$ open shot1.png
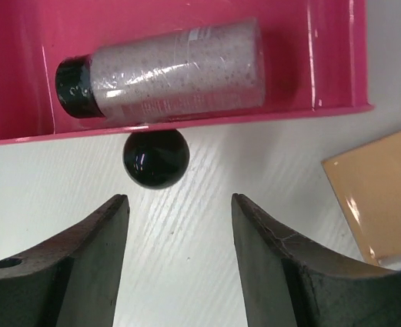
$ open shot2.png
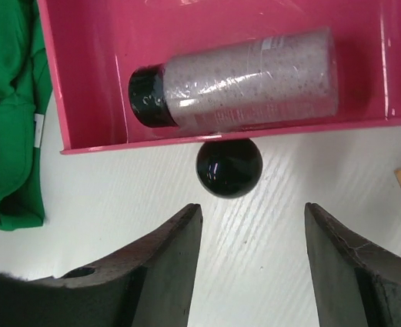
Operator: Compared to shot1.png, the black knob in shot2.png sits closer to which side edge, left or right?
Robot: Right.
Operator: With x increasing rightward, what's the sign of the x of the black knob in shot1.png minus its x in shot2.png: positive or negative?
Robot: Negative.
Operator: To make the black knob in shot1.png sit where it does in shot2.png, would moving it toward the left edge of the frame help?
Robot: No.
